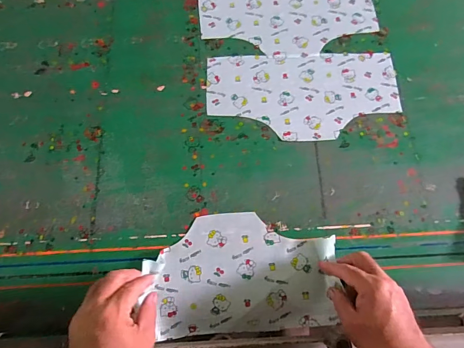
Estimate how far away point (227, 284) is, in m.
0.499
